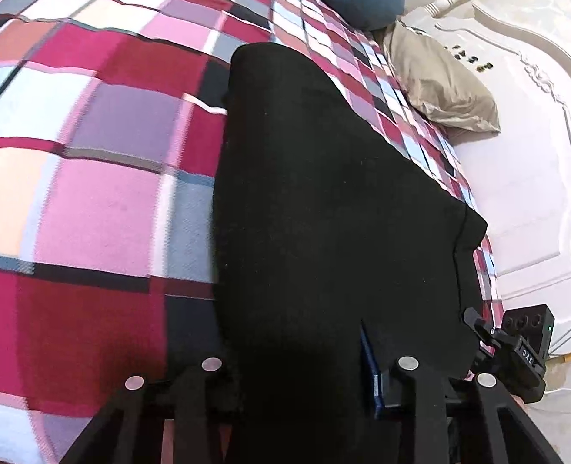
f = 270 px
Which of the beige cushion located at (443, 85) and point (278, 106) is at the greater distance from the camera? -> the beige cushion located at (443, 85)
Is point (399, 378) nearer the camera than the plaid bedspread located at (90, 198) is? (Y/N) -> Y
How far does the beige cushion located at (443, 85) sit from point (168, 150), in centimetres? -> 73.3 cm
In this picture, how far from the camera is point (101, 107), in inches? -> 4.7 in
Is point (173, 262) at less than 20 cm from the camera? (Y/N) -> Y
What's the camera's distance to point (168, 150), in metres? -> 0.141 m
